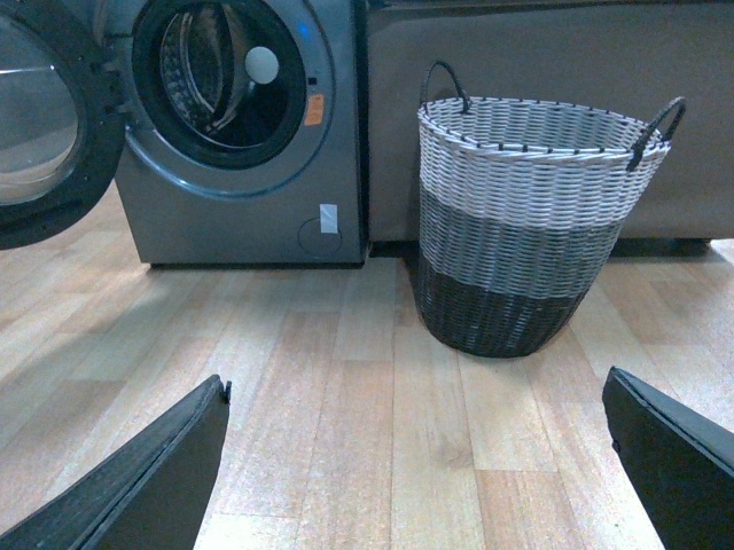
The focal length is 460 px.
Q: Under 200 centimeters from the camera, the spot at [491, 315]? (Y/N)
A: Y
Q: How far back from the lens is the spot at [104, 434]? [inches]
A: 30.1 inches.
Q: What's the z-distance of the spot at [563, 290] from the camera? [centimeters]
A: The camera is 80.1 centimeters from the spot at [563, 290].
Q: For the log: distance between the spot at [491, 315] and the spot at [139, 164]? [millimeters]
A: Somewhere around 845 millimeters.
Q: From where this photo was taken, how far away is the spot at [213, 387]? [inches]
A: About 3.7 inches from the camera.
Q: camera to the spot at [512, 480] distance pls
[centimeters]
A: The camera is 67.6 centimeters from the spot at [512, 480].
